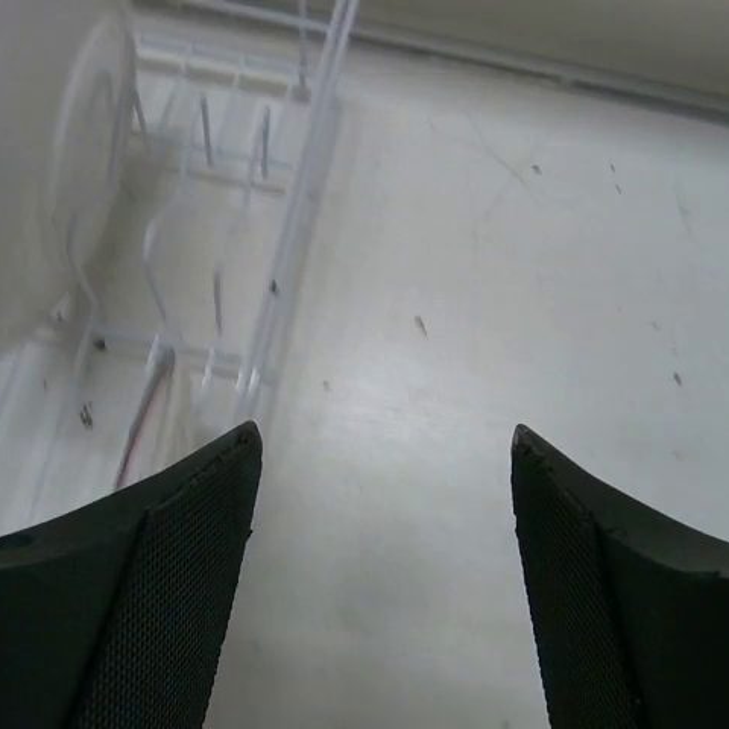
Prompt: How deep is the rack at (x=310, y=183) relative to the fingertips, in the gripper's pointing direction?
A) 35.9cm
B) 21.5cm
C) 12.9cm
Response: B

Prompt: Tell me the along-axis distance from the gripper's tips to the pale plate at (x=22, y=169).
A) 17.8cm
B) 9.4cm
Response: B

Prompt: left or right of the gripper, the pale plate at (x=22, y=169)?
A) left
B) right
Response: A

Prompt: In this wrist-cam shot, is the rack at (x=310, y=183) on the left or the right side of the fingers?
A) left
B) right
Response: A

